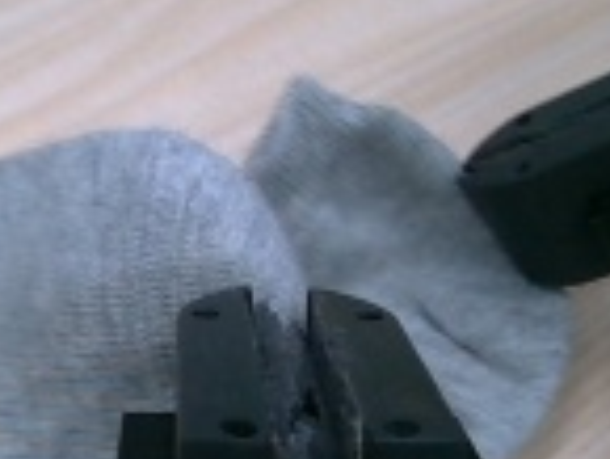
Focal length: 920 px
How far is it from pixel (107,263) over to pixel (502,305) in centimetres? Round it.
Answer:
7 centimetres.
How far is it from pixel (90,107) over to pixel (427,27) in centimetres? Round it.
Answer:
8 centimetres.
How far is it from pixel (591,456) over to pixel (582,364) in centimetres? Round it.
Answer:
2 centimetres.
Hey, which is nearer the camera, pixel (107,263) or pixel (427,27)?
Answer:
Pixel (107,263).
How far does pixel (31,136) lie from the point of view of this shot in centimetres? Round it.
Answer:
18 centimetres.
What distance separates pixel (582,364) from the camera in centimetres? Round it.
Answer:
16 centimetres.
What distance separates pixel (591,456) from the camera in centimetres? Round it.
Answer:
15 centimetres.
